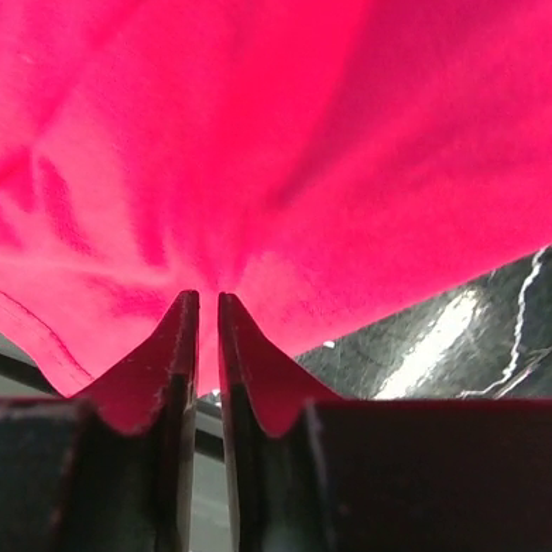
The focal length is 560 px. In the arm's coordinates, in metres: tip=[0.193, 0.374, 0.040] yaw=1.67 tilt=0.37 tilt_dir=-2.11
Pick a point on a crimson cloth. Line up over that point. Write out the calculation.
Crimson cloth: pixel (315, 105)
Where the gripper would land: (229, 255)
Error right in the picture: about 0.020 m
Error up in the picture: about 0.048 m
Picture right, in the arm's axes = (cos(yaw), sin(yaw)) = (cos(1.67), sin(1.67)) = (-0.099, 0.995)
Picture up, in the arm's axes = (-sin(yaw), cos(yaw)) = (-0.995, -0.099)
Move = error right * picture right + error up * picture up = 0.020 * (-0.099, 0.995) + 0.048 * (-0.995, -0.099) = (-0.050, 0.015) m
Target = tip + move = (0.193, 0.374) + (-0.050, 0.015) = (0.143, 0.389) m
Length of the move = sqrt((-0.050)^2 + 0.015^2) = 0.052 m
Lined up before moving (within 0.02 m)? 0.052 >= 0.02, so no
